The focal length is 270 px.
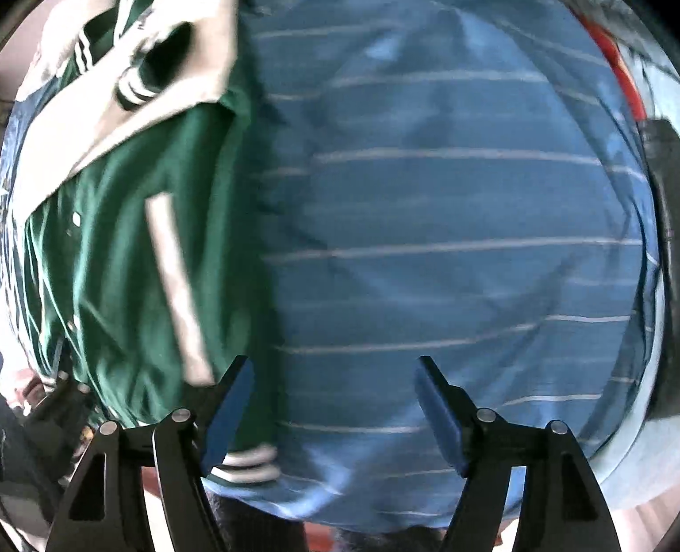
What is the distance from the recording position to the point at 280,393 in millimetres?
250

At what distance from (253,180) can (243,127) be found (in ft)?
0.169

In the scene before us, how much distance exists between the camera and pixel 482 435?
60 mm

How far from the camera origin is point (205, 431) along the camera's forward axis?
0.061 meters

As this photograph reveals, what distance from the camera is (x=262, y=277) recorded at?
0.234 meters

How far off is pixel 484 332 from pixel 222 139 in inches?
11.63

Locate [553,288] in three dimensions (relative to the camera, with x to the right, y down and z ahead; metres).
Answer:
(0.203, 0.009, 0.200)

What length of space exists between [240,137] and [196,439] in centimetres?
22.6

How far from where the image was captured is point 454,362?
0.225 meters

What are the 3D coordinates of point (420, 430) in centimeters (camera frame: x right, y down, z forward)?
(8.1, 15.2, 22.9)

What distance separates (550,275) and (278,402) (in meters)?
0.296

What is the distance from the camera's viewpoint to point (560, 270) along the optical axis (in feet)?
0.641

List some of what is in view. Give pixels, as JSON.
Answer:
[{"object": "bed", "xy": [445, 210]}]

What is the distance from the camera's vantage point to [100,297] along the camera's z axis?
0.218 meters

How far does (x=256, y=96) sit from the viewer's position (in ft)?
0.671
